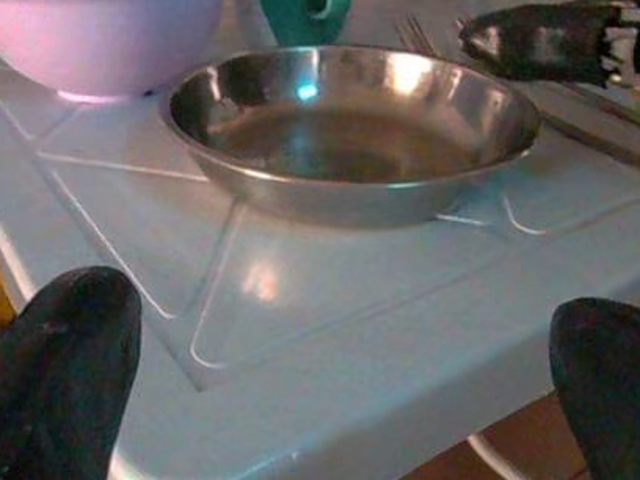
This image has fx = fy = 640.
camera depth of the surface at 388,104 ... 34 cm
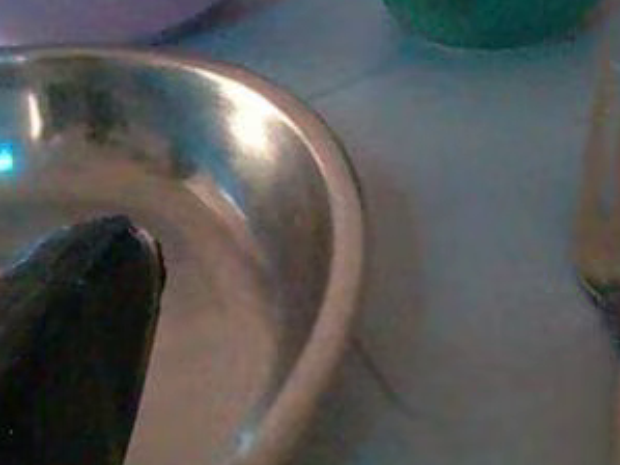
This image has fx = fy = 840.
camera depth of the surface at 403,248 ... 18 cm
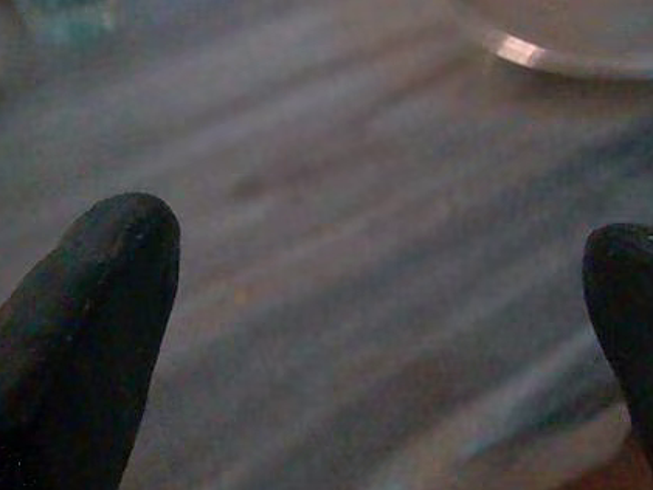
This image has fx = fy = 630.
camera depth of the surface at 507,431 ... 14 cm
